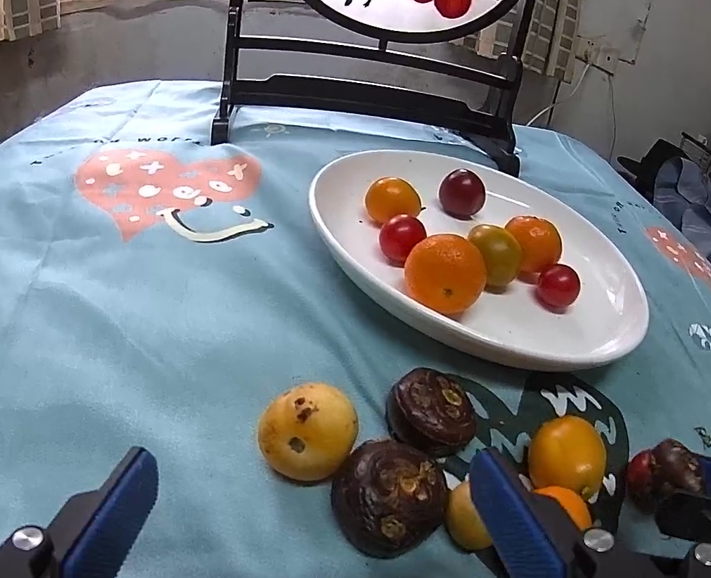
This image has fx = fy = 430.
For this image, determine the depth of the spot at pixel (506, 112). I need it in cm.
Approximately 49.9 cm.

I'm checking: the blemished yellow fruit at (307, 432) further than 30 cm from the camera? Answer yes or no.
No.

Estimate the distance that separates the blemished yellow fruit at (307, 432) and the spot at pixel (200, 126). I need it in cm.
Approximately 41.7 cm.

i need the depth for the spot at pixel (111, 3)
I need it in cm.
Approximately 78.7 cm.

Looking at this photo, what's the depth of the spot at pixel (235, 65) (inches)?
Approximately 16.8 in.

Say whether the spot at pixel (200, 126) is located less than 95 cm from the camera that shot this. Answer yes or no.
Yes.

